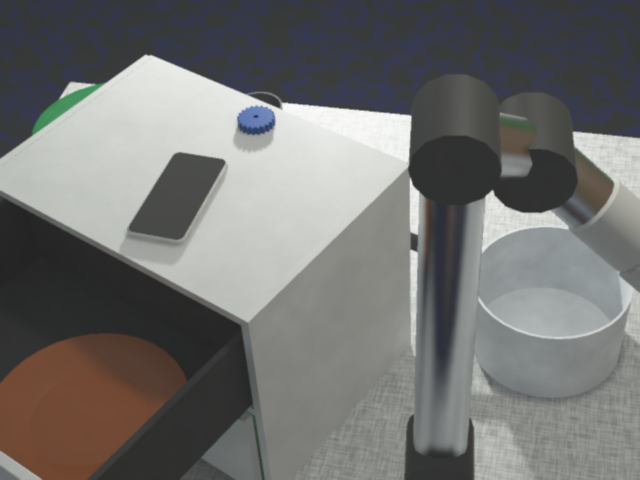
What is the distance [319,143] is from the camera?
138.0 centimetres

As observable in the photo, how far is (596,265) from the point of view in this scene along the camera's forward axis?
153.9 cm

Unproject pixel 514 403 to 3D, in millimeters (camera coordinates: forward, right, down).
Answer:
(1472, 245, 206)

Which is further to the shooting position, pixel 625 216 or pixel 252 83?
pixel 252 83

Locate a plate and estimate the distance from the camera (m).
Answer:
[82,402], 1.297 m

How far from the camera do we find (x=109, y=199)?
4.357 feet

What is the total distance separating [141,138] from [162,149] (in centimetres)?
3.6

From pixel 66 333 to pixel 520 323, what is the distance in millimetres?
597

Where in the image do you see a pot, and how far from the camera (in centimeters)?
(551, 303), 158.7 centimeters

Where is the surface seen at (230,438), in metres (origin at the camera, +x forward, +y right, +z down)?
(1.337, -0.103, 0.227)

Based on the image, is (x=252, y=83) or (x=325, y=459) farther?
(x=252, y=83)

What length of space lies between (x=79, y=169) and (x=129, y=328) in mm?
196

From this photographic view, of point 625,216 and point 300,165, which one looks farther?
point 300,165

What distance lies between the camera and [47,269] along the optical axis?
1461 mm

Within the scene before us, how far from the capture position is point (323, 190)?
4.324 ft

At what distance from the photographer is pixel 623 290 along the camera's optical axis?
1493 millimetres

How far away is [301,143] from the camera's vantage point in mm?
1382

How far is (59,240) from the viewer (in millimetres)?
1420

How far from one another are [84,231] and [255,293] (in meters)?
0.221
